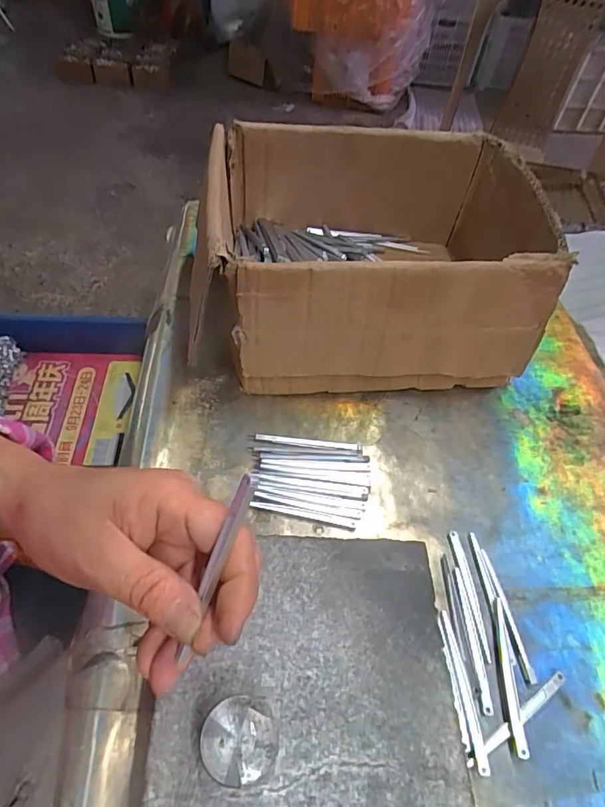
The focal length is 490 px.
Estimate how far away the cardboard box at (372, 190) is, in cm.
47.0
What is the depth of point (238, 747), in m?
0.217
